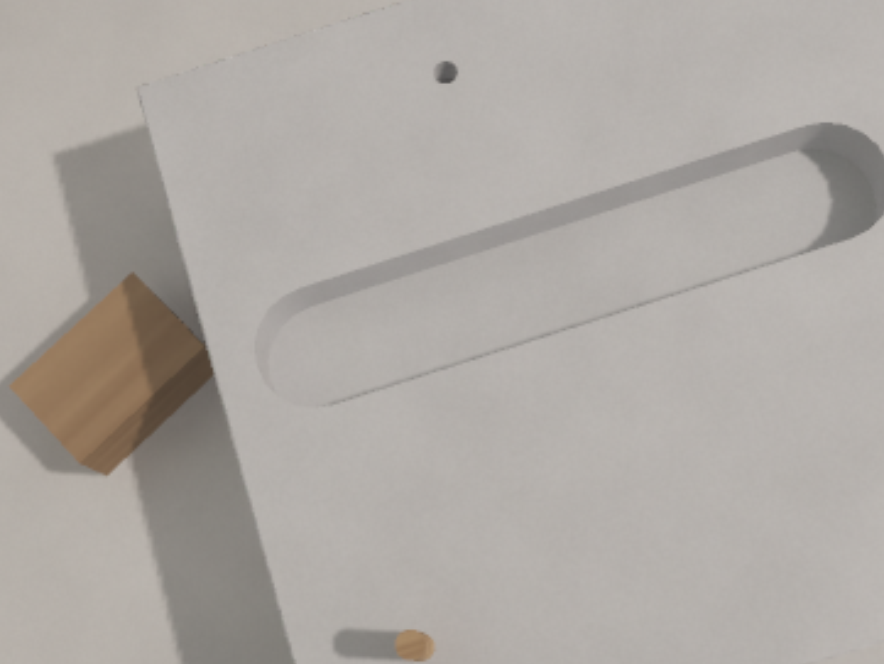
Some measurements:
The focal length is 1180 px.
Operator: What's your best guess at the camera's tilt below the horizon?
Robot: 73°
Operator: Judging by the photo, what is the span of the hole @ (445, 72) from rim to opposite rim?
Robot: 5 mm
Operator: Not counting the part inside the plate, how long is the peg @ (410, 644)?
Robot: 16 mm
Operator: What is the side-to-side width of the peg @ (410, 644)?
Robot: 5 mm
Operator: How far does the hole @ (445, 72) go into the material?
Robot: 7 mm
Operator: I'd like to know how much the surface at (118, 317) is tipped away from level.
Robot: 0°
